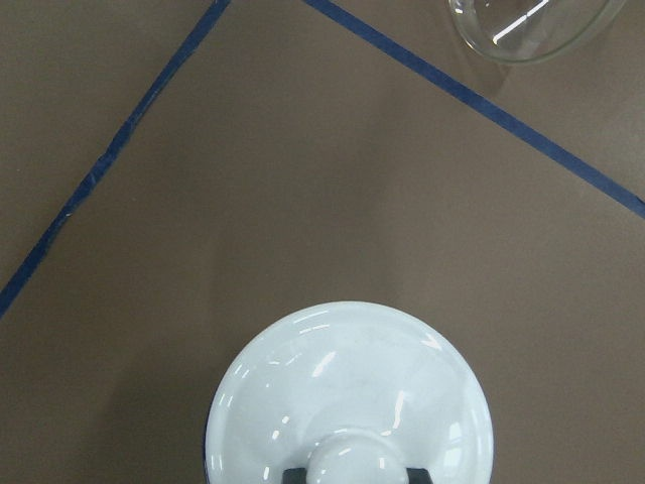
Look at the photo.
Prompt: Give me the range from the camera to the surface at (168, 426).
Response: 11 in

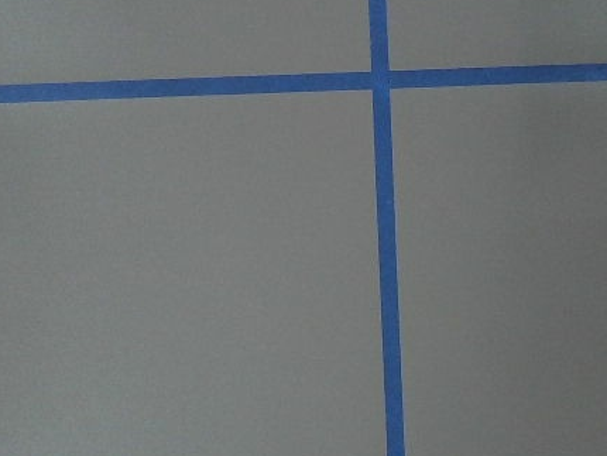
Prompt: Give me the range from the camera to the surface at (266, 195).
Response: 15 in

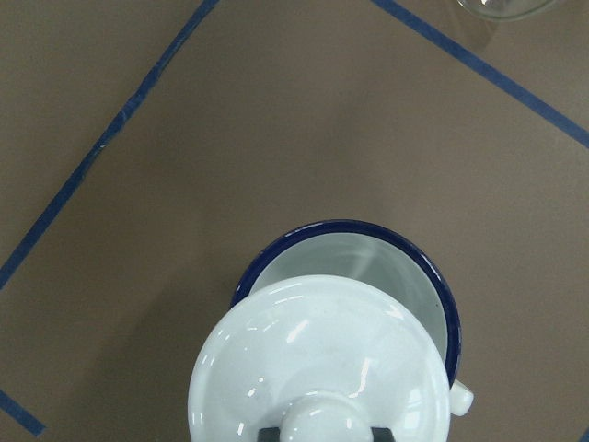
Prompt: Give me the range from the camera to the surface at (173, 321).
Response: 12 in

